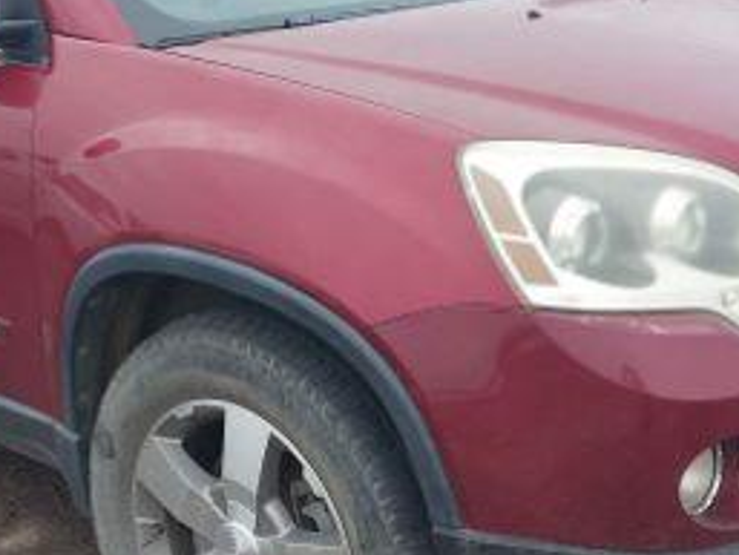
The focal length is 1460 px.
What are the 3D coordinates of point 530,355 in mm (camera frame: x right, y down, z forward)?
(226, 109, 2075)

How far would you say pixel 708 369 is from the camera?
2050mm

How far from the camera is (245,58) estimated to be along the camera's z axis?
253cm

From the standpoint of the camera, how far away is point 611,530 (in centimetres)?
211

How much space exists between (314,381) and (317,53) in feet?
1.98

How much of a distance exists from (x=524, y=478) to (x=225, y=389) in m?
0.58

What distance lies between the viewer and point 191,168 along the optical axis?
96.3 inches

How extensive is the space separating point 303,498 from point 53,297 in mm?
645

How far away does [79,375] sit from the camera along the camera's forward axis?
9.15ft

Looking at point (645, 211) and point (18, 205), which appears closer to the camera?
point (645, 211)

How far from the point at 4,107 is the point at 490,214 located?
1112 mm

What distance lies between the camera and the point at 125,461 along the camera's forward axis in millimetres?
2699

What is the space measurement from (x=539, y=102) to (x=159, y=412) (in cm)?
88

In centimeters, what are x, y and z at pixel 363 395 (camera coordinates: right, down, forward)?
(-1, 19, 230)

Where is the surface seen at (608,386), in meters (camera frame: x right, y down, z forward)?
(0.33, 0.15, 2.05)

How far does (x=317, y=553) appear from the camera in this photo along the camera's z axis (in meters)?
2.39

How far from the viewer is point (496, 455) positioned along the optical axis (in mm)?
2126

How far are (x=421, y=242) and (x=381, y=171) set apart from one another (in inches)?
5.6

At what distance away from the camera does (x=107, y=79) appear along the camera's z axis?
103 inches

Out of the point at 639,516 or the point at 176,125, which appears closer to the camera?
the point at 639,516
